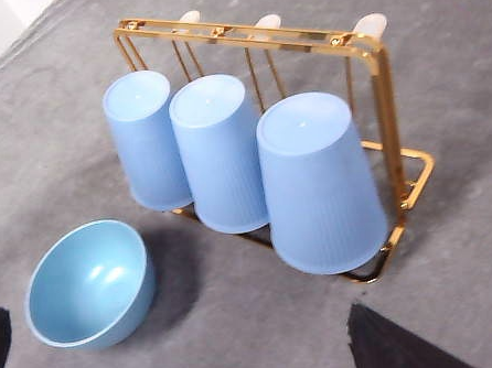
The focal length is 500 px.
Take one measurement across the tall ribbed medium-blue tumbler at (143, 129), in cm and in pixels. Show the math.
True size ≈ 12.1 cm
Edges: (132, 73), (159, 209)
Size in pixels = √((159 − 132)² + (209 − 73)²) = 139 px
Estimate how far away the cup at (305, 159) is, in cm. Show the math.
True size ≈ 12.3 cm
Edges: (286, 99), (343, 271)
Size in pixels = √((343 − 286)² + (271 − 99)²) = 181 px
Depth = focal length × true size / size in pixels = 500 × 12.3 / 181 = 34.0 cm
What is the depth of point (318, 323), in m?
0.374
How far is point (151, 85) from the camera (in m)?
0.392
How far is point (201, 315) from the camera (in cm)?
42.1
